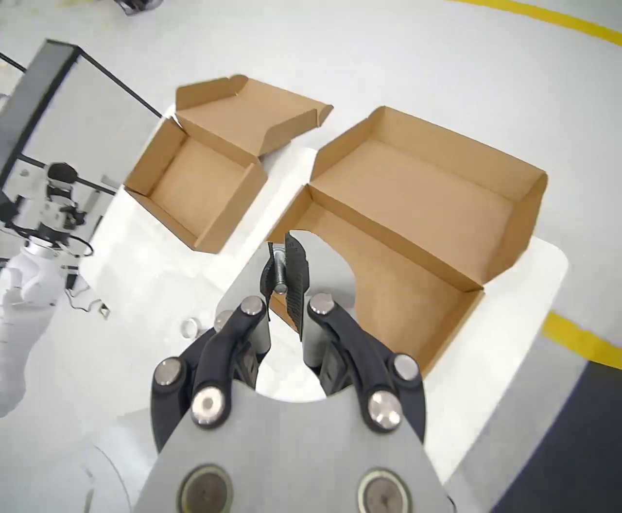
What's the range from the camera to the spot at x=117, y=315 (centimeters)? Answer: 60.0 centimeters
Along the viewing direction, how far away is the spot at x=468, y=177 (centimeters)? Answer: 41.2 centimeters
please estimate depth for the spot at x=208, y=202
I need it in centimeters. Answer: 56.8 centimeters
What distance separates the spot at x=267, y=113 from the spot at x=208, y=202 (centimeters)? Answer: 27.5 centimeters
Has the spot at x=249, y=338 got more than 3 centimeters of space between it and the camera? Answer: yep
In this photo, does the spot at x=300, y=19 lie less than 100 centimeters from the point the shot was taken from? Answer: nope
